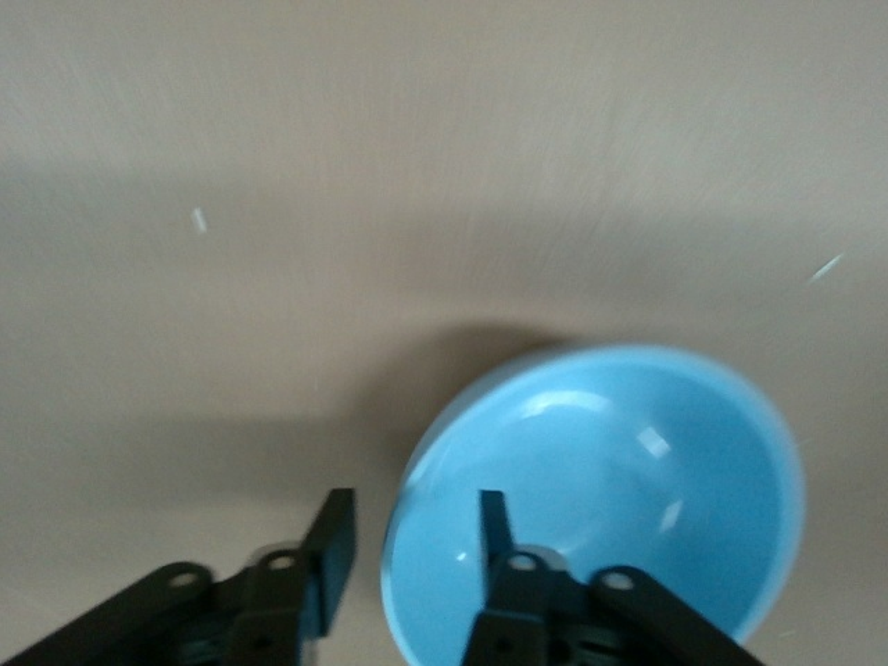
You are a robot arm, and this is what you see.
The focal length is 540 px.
To line the gripper up with the blue bowl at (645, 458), it needs to move 8.3 centimetres right.
The distance from the camera to the blue bowl is 19.6 centimetres.
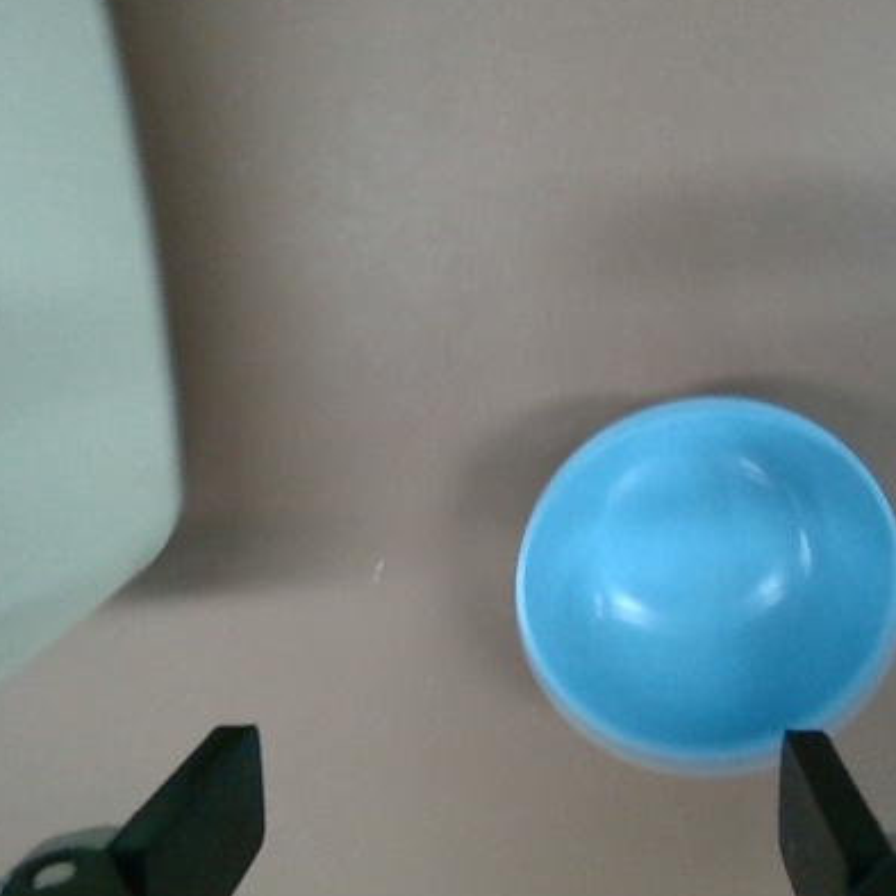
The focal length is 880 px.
To line the gripper up with the blue bowl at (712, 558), it needs to move 6.4 centimetres right.
The distance from the camera to the blue bowl is 34.5 centimetres.
